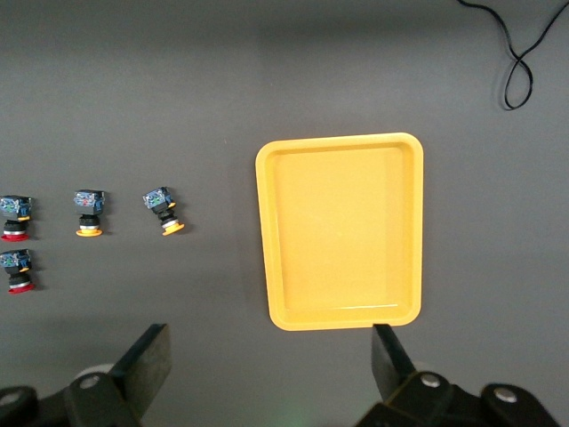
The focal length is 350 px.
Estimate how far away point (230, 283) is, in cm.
63.5
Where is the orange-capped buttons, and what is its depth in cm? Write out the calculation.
Position in the image: (90, 212)
Endpoints: (89, 189), (89, 237)
Span in the image = 237 - 189 = 48 px
Actual span: about 8.3 cm
Depth = focal length * actual span / span in the image = 350 * 8.3 / 48 = 60.5 cm
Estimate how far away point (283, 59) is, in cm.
54.4
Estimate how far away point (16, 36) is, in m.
0.55
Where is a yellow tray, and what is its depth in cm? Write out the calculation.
Position in the image: (343, 229)
Endpoints: (337, 137), (349, 328)
Span in the image = sqrt((349 - 337)^2 + (328 - 137)^2) = 191 px
Actual span: about 33.4 cm
Depth = focal length * actual span / span in the image = 350 * 33.4 / 191 = 61.2 cm
